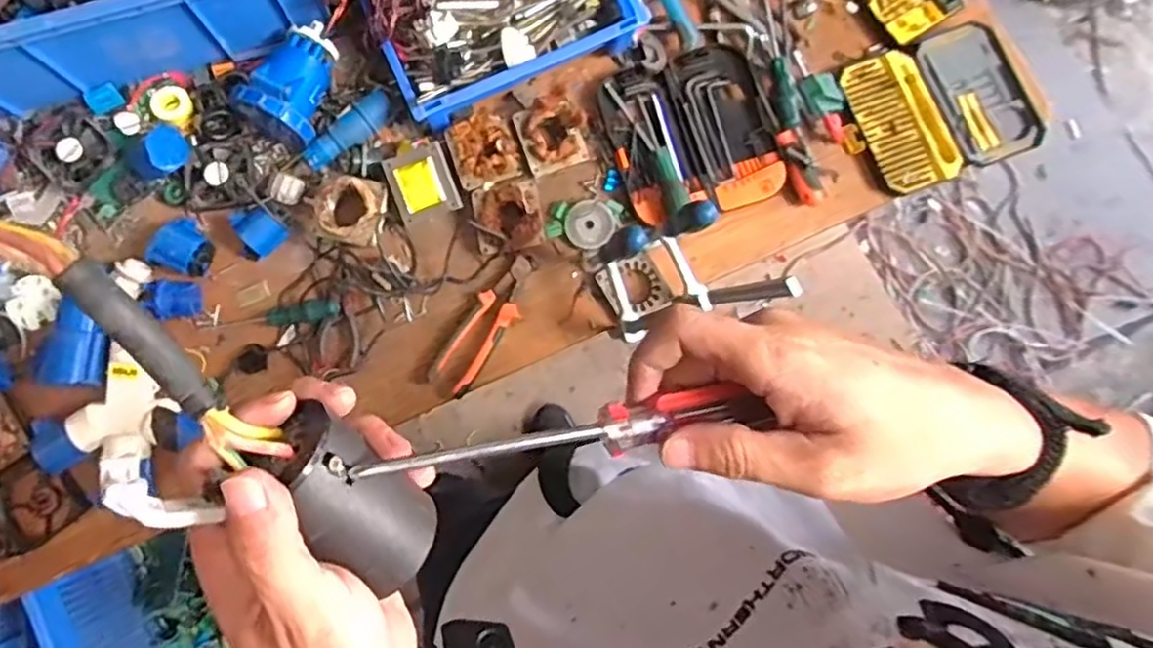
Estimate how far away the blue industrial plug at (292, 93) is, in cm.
83.4
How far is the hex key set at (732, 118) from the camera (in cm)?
87.8
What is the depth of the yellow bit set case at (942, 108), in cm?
88.7
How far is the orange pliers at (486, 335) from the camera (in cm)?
82.7
